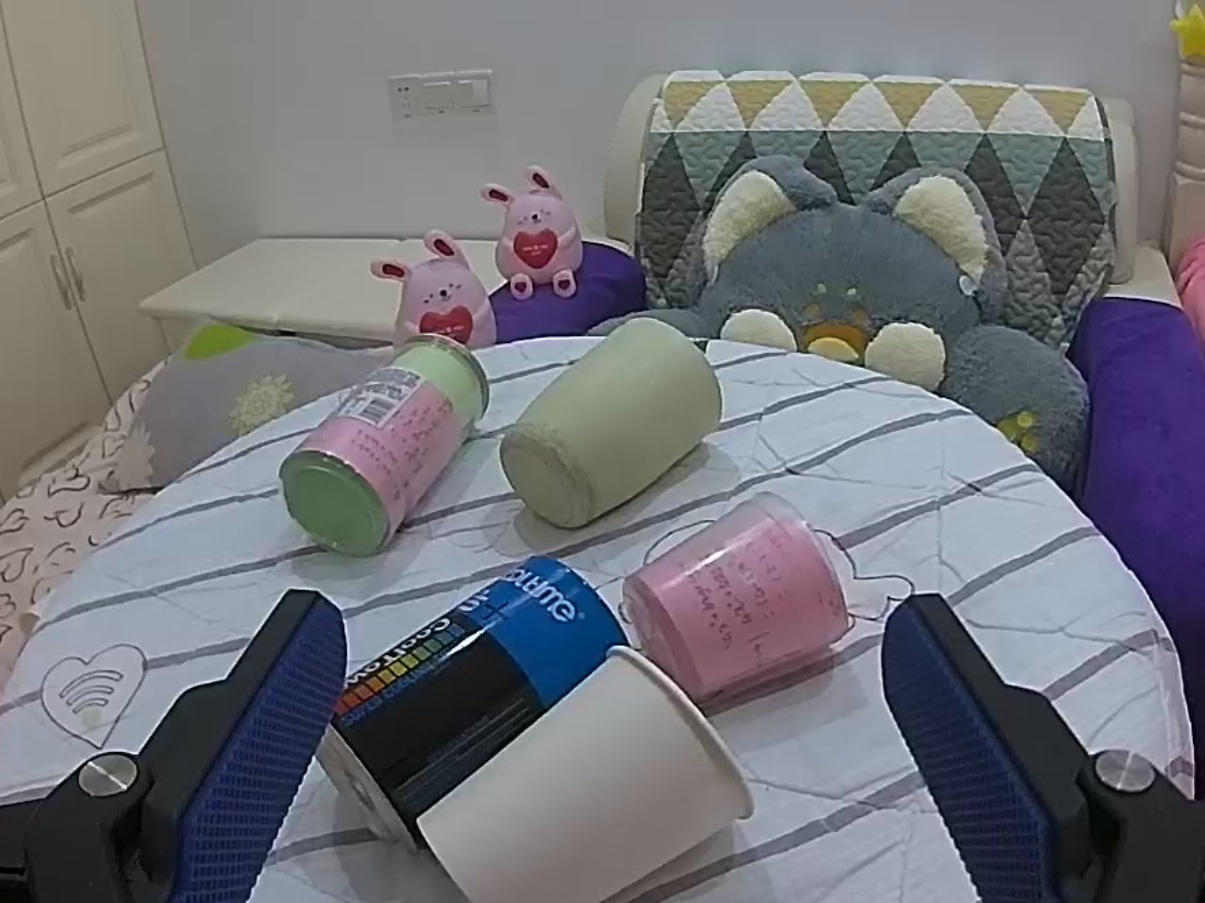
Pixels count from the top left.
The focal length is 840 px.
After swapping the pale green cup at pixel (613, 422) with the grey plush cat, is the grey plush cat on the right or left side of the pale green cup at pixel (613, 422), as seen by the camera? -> left
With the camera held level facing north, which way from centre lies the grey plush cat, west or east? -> east
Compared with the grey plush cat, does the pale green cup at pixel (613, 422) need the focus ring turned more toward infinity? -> no
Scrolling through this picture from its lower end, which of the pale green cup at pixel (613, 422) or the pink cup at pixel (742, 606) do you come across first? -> the pink cup
